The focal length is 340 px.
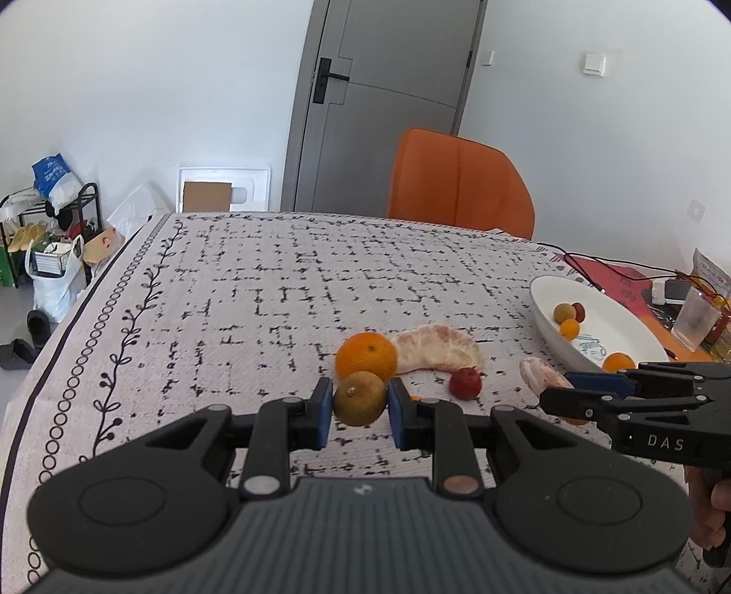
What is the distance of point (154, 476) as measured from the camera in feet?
0.176

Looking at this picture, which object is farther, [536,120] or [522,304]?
[536,120]

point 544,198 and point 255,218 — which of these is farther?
point 544,198

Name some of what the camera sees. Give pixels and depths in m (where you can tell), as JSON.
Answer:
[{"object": "orange chair", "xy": [458, 182], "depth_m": 0.846}, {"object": "glass", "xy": [694, 319]}, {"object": "small brownish-green round fruit", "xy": [359, 398], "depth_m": 0.131}]

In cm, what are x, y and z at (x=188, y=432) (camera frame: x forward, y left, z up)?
(7.8, 4.7, -3.4)

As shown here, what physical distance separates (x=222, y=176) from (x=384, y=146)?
2.721 ft

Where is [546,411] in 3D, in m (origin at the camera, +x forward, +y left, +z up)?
(0.188, -0.118, -0.069)

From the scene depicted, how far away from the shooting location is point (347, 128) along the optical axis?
1.512 m

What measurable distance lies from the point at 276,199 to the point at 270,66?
2.239 feet

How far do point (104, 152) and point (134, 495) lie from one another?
6.107ft

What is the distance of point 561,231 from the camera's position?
1.068 meters

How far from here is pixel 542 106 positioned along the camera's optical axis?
105.7 cm

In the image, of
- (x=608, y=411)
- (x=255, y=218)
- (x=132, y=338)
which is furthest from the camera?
(x=255, y=218)

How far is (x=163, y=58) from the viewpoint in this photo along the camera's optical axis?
1050mm

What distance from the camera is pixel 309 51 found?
1.240m

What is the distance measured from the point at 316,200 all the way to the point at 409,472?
5.394 feet

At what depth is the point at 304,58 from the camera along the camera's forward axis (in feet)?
4.109

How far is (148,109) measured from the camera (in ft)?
3.840
